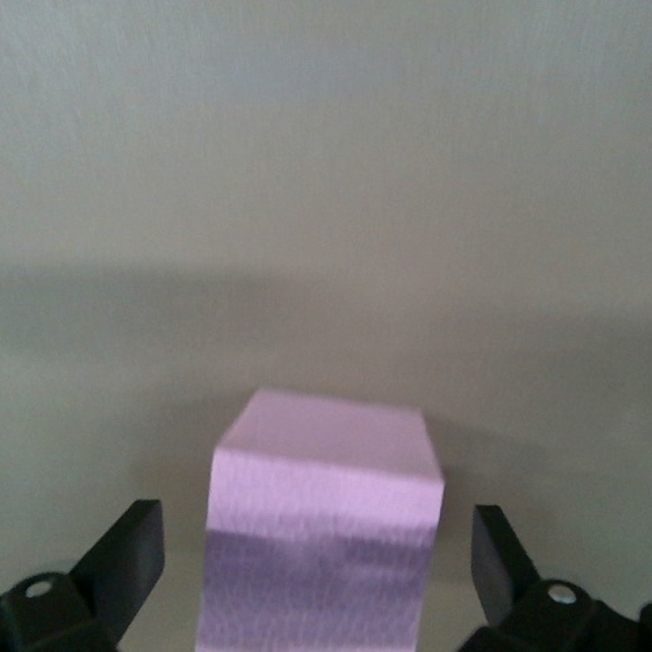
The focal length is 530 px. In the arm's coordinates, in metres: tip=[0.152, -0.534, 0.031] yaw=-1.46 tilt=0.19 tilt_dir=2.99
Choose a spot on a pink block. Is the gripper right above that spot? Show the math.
Pink block: pixel (322, 531)
Where the gripper would land: (318, 530)
Gap right in the picture ≈ 0.005 m
Gap up in the picture ≈ 0.023 m
Picture right, in the arm's axes = (cos(yaw), sin(yaw)) = (cos(-1.46), sin(-1.46)) = (0.111, -0.994)
Picture up, in the arm's axes = (-sin(yaw), cos(yaw)) = (0.994, 0.111)
Move = gap right × picture right + gap up × picture up = 0.005 × (0.111, -0.994) + 0.023 × (0.994, 0.111) = (0.023, -0.002) m
New position = tip + move = (0.152, -0.534) + (0.023, -0.002) = (0.175, -0.536) m
Length of the move = √(0.023² + (-0.002)²) = 0.023 m
Lined up (within 0.02 m)? 0.023 ≥ 0.02, so no
